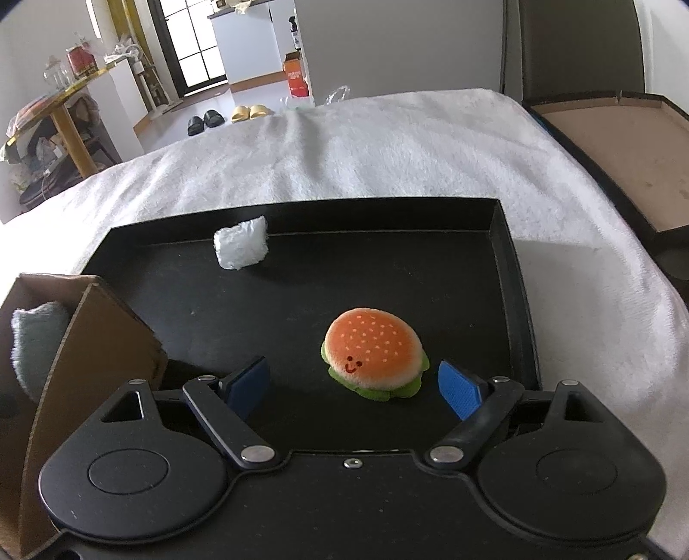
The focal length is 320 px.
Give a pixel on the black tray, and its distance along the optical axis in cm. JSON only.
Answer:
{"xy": [302, 302], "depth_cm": 22.5}

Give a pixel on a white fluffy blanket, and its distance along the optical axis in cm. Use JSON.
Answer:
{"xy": [388, 142], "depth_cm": 36.8}

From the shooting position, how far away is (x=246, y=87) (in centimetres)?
214.1

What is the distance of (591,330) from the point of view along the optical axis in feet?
0.58

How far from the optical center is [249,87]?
214.0 centimetres

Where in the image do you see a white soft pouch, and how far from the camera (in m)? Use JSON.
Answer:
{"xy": [240, 248], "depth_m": 0.236}

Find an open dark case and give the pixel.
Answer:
[625, 142]

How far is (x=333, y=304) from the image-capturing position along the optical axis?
0.22 meters

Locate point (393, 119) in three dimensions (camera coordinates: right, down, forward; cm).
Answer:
(5.6, -23.3, 40.7)

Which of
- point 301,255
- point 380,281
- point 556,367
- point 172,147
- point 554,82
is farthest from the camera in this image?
point 172,147

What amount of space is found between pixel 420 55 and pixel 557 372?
141.1 centimetres

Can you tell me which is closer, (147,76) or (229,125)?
(229,125)

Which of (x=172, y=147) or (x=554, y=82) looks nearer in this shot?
(x=554, y=82)

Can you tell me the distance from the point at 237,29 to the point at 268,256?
99.80 inches

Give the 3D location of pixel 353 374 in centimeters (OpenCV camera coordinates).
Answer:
(0.0, 4.6, 16.2)

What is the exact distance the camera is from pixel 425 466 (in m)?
0.05

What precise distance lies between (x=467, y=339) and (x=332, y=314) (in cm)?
9.0

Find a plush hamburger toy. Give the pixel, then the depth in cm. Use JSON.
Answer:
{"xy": [376, 359], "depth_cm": 16.3}

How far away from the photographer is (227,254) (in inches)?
9.30

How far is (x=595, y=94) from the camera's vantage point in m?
0.38

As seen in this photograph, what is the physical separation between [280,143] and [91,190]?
45.6 cm

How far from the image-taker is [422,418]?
0.17 meters
